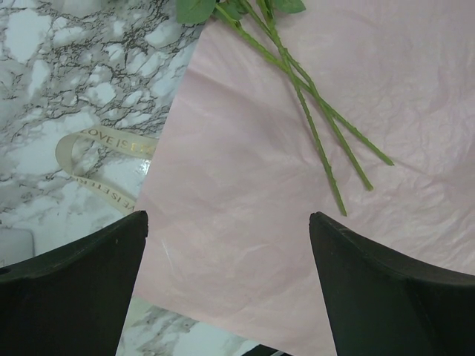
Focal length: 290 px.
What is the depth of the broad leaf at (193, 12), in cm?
27.3
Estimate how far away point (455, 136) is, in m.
0.326
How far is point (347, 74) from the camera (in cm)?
31.2
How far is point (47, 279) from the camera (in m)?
0.073
